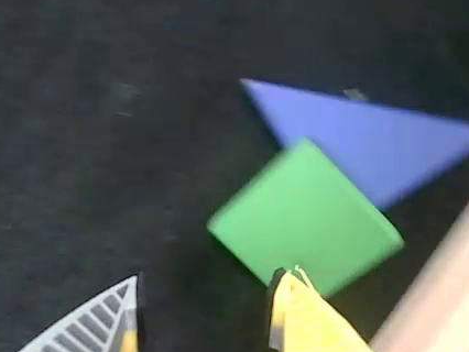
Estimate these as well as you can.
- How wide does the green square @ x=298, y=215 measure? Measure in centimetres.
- 3.8 cm
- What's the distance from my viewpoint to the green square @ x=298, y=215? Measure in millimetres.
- 133 mm
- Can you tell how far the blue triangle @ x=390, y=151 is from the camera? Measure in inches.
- 5.1 in
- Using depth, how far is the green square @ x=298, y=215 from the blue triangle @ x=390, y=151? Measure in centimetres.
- 2.8 cm
